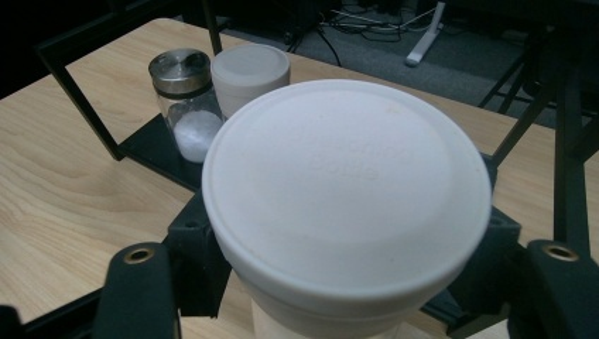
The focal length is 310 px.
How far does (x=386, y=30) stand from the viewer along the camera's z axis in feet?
6.427

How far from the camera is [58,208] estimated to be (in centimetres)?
29.2

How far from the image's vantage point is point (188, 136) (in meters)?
0.292

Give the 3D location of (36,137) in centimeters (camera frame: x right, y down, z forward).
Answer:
(-30.5, -3.8, 35.4)

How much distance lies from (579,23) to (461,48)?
6.405ft

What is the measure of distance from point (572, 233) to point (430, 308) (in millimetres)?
119

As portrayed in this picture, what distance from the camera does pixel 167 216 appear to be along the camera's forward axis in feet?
0.949

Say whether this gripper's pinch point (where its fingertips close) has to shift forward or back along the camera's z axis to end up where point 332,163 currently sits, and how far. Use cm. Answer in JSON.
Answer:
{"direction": "back", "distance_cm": 4.7}

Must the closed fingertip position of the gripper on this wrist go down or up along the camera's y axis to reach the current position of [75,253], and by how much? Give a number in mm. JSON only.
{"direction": "down", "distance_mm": 65}

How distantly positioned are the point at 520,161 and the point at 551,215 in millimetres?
72

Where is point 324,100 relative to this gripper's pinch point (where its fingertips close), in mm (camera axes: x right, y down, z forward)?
(-2, -24, -34)

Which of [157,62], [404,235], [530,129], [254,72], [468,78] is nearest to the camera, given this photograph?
[404,235]

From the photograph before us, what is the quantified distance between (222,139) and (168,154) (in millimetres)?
286

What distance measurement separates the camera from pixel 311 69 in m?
0.472

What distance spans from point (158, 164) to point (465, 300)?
0.310m

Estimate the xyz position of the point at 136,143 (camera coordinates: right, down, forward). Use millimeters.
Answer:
(-179, -29, 336)

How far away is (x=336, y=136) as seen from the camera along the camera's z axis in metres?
0.071

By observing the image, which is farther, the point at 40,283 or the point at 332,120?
the point at 40,283

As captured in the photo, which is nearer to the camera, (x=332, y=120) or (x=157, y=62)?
(x=332, y=120)

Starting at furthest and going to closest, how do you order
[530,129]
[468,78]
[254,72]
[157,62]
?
1. [468,78]
2. [530,129]
3. [157,62]
4. [254,72]

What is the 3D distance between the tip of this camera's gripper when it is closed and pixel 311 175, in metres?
0.049

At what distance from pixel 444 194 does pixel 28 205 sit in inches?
14.59

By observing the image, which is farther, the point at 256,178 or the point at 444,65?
the point at 444,65

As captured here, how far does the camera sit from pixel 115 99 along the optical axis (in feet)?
1.334

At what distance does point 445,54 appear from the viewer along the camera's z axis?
5.947 ft

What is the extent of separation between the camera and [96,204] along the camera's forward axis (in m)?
0.296

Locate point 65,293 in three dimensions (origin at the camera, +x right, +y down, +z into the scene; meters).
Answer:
(-0.184, 0.097, 0.240)
